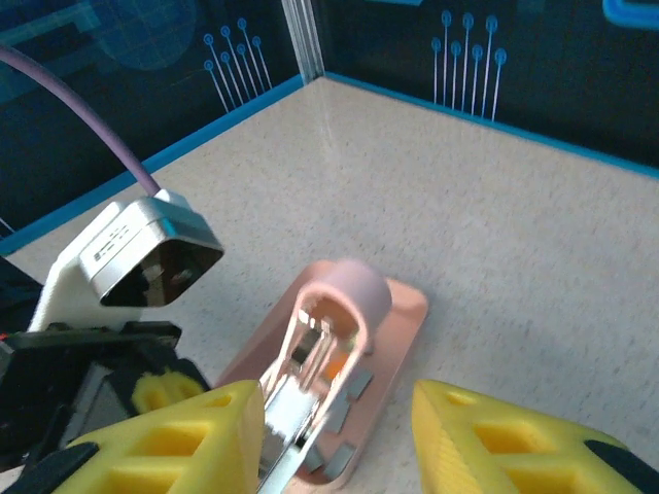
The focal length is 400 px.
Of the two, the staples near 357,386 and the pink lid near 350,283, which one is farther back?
staples
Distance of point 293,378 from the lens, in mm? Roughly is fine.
136
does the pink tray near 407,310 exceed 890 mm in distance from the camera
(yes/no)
no
